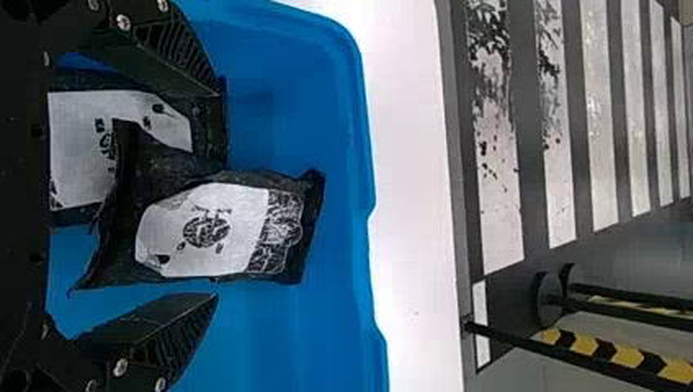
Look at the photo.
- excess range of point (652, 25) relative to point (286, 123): 348.8 cm.
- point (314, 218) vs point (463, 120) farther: Point (463, 120).
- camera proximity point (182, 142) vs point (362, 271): Point (182, 142).
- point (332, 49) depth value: 21.7 cm.
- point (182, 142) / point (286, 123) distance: 8.1 cm.
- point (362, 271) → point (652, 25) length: 514.1 cm.
